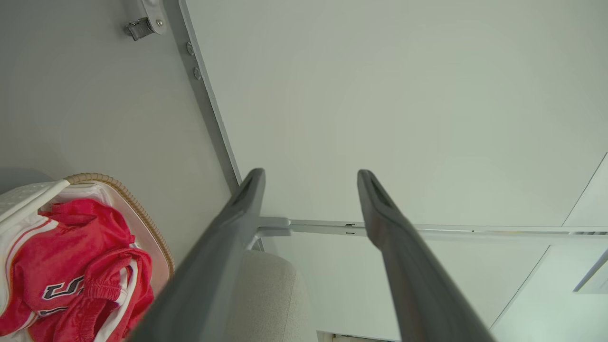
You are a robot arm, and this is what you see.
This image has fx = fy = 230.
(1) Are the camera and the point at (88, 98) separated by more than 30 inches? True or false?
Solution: false
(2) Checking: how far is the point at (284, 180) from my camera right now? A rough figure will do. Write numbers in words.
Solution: thirty-three inches
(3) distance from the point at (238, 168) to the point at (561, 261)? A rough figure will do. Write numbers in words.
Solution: fifty-one inches
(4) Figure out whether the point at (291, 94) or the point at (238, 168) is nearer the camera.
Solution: the point at (291, 94)
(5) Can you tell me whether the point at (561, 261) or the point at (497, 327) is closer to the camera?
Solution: the point at (561, 261)
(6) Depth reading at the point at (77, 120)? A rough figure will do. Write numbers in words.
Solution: sixteen inches
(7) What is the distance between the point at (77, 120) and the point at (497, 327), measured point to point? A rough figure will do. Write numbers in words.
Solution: seventy-two inches
